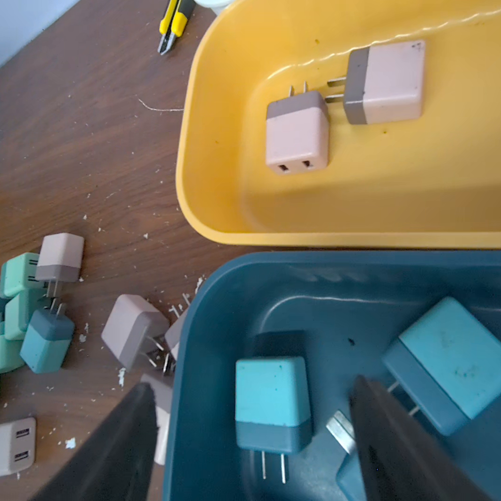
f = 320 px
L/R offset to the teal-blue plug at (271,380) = Right by 1.6 cm.
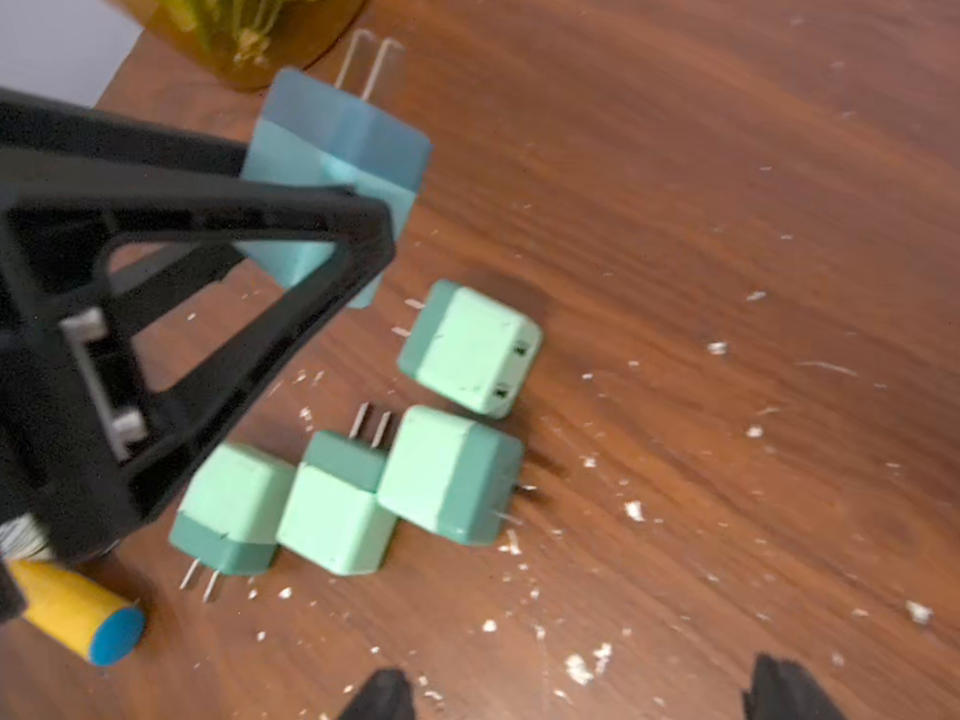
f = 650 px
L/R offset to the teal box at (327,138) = Left by 5.8 cm.
